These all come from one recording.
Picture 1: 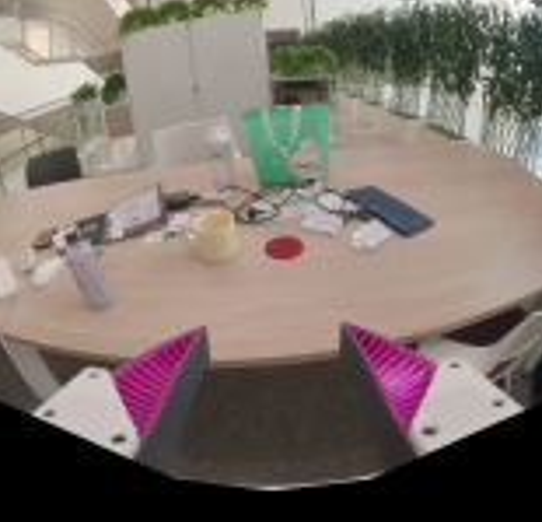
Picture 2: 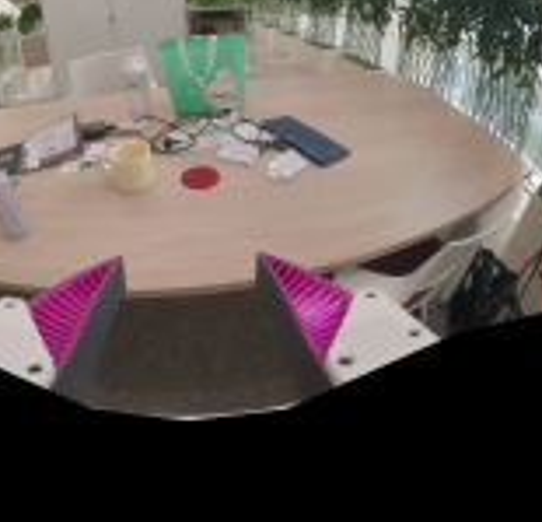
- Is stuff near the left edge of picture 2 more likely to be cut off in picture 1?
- No.
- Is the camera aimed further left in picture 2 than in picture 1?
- No.
